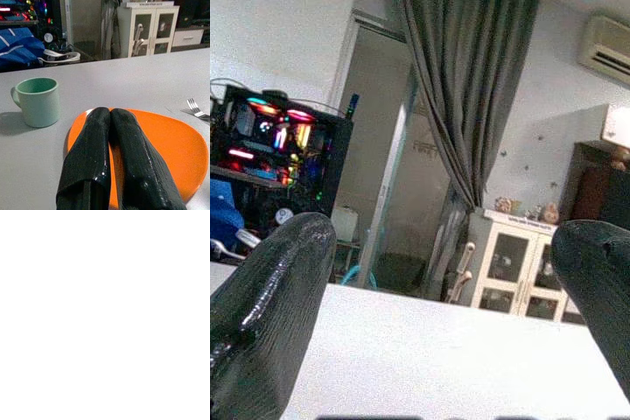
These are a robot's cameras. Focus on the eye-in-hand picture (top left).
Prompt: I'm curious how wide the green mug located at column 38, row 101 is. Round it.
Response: 8 centimeters.

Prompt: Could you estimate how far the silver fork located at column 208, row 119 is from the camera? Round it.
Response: 40 centimeters.

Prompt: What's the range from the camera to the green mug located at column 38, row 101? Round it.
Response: 35 centimeters.

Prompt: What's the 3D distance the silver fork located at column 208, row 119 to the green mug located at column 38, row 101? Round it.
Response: 36 centimeters.

